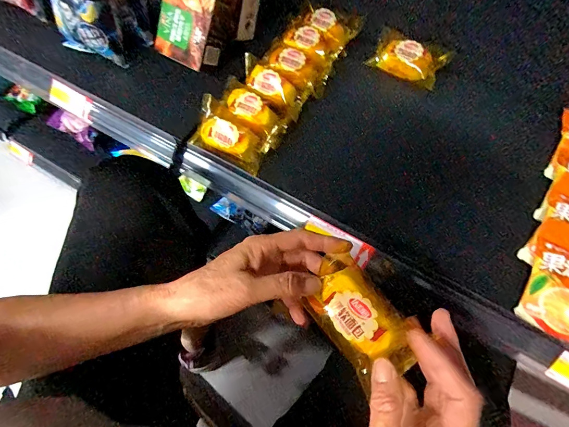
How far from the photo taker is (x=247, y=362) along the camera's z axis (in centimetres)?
68.7

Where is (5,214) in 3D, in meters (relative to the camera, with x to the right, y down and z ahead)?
(-0.996, 0.005, 1.097)

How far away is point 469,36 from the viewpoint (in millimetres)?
468

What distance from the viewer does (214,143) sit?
41.5 centimetres

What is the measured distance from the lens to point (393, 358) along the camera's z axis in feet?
0.830

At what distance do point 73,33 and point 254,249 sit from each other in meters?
0.479

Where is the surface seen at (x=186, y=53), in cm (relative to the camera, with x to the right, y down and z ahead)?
(-14.8, -24.2, 46.4)

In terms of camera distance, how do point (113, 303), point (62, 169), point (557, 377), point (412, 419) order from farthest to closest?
point (62, 169)
point (557, 377)
point (113, 303)
point (412, 419)

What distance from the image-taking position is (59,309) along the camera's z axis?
11.08 inches

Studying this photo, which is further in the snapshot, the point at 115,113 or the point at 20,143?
the point at 20,143

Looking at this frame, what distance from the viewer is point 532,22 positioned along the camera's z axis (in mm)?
447

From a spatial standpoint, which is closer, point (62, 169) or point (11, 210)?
point (62, 169)

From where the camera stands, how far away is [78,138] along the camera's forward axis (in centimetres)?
79.5

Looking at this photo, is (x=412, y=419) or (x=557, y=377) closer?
(x=412, y=419)

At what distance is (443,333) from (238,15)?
50.9 centimetres

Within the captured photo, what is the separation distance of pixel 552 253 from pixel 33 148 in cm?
111.7

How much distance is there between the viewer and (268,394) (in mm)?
678

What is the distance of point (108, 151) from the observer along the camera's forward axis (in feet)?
2.619

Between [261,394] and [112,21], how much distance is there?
74.5 cm

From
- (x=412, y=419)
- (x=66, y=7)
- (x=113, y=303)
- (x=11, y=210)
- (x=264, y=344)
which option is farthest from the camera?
(x=11, y=210)

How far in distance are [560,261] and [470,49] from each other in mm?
338

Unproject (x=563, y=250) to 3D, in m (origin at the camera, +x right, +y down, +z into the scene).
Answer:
(0.319, 0.042, 0.352)

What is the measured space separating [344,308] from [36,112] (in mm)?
1000
